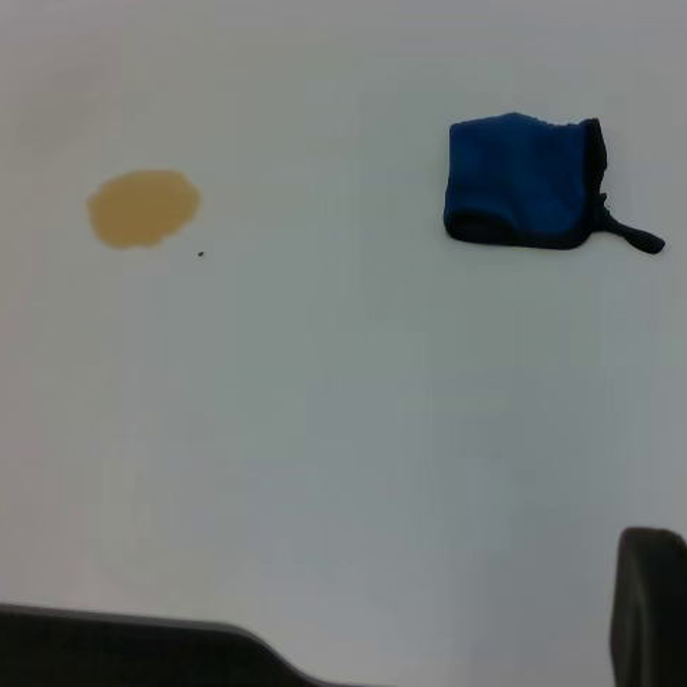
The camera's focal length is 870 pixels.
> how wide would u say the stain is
~7.7 centimetres.
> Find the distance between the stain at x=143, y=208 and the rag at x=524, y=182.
~26.9 centimetres.
